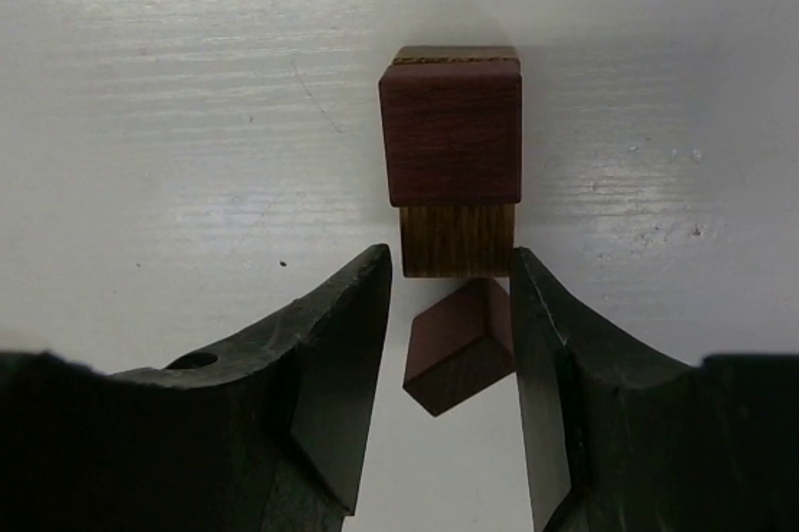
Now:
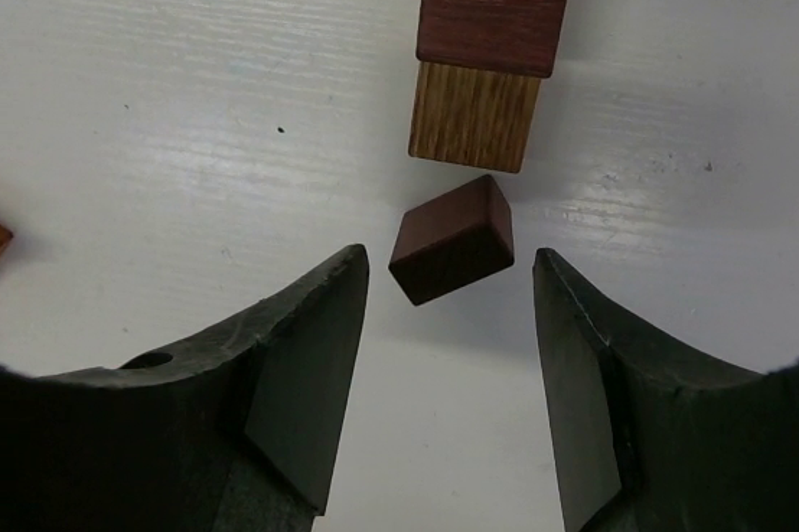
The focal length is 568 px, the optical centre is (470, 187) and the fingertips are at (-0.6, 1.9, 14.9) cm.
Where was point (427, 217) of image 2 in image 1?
[433, 330]
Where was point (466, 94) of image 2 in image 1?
[447, 218]
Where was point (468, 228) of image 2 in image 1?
[471, 342]
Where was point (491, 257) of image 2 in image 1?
[495, 365]
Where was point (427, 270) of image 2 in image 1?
[440, 382]
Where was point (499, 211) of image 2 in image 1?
[499, 313]
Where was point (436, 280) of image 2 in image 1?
[449, 391]
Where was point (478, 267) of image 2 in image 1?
[485, 376]
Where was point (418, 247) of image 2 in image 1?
[429, 364]
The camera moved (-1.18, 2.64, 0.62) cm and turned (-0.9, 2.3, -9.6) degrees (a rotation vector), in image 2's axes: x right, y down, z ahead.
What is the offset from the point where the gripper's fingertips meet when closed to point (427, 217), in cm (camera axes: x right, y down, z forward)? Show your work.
Same point in image 1: (433, 330)
Lens distortion: small
With the camera's turn undone = (433, 330) rotated by (0.9, -2.3, 9.6) degrees = (388, 311)
Shift in y = 311 − 217 = 94 px
Pixels from centre = 311 − 187 = 124 px
Depth = (focal length × move down − pixels from centre × move ahead) / shift = (568 × 2.64 − 124 × 0.62) / 94 = (1499.52 − 76.88) / 94 = 1422.64 / 94 = 15.1 cm
Right of the camera = (x − centre x) × depth / focal length = (427 − 470) × 15.1 / 568 = -1.1 cm
Down from the camera = (y − centre y) × depth / focal length = (217 − 187) × 15.1 / 568 = 0.8 cm
Offset = (right, down, depth) − fingertips = (-1.1, 0.8, 15.1) − (-0.6, 1.9, 14.9) = (-0.5, -1.1, 0.2) cm
Between the fingers? maybe
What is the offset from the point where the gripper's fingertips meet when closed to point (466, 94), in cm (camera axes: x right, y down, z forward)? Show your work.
Same point in image 1: (447, 218)
Lens distortion: small
With the camera's turn undone = (447, 218) rotated by (0.9, -2.3, 9.6) degrees = (420, 203)
Shift in y = 203 − 94 = 109 px
Pixels from centre = 203 − 187 = 16 px
Depth = (focal length × move down − pixels from centre × move ahead) / shift = (568 × 2.64 − 16 × 0.62) / 109 = (1499.52 − 9.92) / 109 = 1489.6 / 109 = 13.7 cm
Right of the camera = (x − centre x) × depth / focal length = (466 − 470) × 13.7 / 568 = -0.1 cm
Down from the camera = (y − centre y) × depth / focal length = (94 − 187) × 13.7 / 568 = -2.2 cm
Offset = (right, down, depth) − fingertips = (-0.1, -2.2, 13.7) − (-0.6, 1.9, 14.9) = (0.5, -4.1, -1.2) cm
Between the fingers? no
